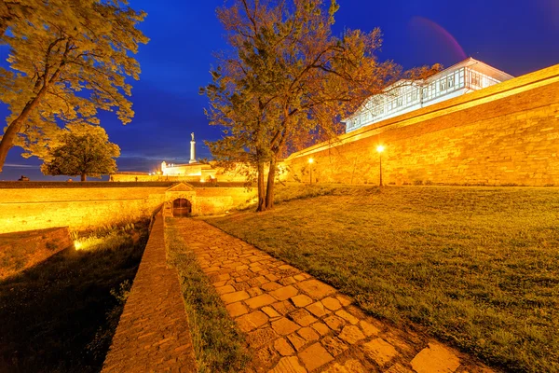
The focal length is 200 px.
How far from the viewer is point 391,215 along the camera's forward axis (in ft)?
24.3

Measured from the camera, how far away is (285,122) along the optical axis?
9.73 metres

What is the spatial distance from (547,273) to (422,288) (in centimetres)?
192

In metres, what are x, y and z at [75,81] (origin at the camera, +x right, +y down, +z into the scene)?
(-7.10, -3.66, 7.05)

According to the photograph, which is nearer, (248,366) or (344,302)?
(248,366)

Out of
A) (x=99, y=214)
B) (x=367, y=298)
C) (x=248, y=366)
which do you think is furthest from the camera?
(x=99, y=214)

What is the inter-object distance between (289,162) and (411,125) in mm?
17487

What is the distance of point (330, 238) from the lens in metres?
5.63

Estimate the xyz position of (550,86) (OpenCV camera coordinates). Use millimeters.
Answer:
(12340, -4567, 9211)

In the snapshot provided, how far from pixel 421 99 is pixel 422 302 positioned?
3514cm

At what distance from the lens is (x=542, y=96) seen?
370 inches

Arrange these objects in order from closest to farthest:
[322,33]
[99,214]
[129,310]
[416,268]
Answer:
1. [129,310]
2. [416,268]
3. [322,33]
4. [99,214]

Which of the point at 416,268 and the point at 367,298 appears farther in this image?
the point at 416,268

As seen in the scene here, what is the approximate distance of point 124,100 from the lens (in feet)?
23.7

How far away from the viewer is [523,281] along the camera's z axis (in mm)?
2947

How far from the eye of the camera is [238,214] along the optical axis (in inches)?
456

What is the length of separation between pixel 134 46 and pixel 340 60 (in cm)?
733

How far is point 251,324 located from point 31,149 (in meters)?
10.4

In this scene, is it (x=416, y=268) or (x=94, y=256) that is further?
(x=94, y=256)

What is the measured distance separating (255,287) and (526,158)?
46.3 ft

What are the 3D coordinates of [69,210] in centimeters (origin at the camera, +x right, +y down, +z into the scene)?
(-1724, 195, 1658)

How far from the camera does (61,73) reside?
6816 mm

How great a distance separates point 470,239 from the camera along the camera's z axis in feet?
15.1
